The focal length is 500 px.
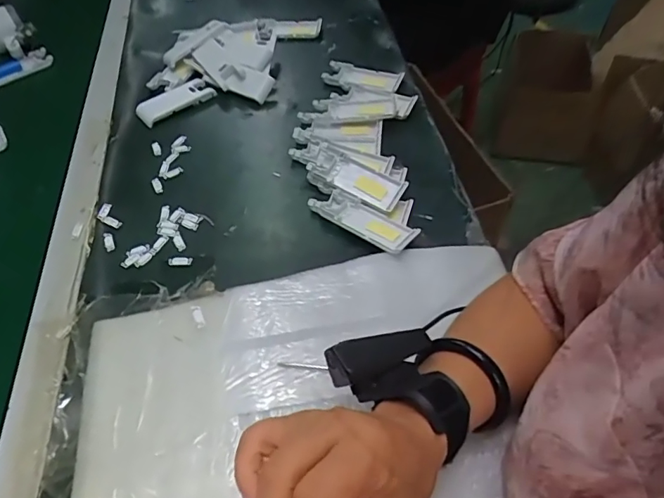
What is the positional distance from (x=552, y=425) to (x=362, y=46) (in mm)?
579

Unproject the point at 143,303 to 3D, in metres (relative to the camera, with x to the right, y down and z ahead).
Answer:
(-0.179, 0.052, 0.458)

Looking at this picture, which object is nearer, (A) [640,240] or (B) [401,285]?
(A) [640,240]

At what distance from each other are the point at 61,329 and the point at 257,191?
0.799ft

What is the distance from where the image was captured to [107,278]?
47.6 centimetres

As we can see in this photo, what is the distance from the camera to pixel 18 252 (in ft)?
1.67

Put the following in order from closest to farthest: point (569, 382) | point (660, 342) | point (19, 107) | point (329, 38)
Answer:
point (660, 342)
point (569, 382)
point (19, 107)
point (329, 38)

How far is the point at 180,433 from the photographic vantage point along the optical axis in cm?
37.6

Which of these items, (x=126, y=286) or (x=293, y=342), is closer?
(x=293, y=342)

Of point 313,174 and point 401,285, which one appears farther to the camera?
point 313,174

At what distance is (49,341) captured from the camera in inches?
16.88

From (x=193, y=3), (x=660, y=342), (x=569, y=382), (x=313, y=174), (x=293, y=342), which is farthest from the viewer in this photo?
(x=193, y=3)

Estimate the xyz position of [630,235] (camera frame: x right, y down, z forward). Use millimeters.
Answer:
(156, -7, 276)

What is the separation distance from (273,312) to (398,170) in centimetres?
22.4

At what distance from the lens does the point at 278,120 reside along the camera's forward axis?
62.5 centimetres

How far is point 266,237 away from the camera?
20.59 inches

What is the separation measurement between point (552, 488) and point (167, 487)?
0.825 ft

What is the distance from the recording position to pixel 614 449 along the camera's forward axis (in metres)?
0.26

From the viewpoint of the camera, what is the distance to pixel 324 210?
51.8cm

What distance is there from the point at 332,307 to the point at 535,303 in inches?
6.53

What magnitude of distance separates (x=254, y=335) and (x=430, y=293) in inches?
6.49

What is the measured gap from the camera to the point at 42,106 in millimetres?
640

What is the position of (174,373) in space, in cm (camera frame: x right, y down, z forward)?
(-13.2, 10.4, 40.6)
